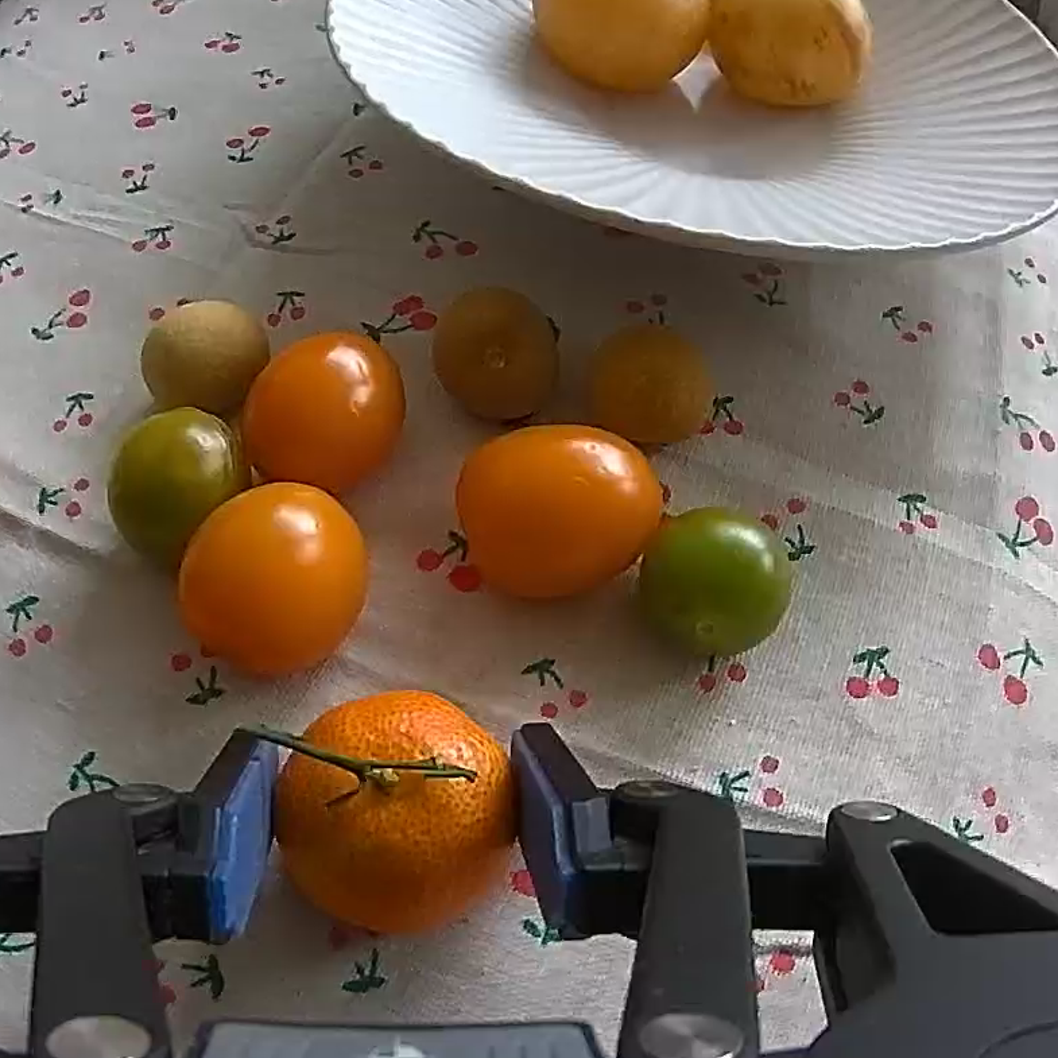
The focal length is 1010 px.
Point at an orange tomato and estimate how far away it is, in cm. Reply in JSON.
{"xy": [276, 570], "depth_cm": 17.1}
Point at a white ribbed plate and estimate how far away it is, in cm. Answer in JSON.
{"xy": [957, 144], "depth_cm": 22.6}
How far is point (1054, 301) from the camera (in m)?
0.226
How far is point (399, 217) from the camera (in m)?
0.256
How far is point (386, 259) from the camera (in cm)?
24.8
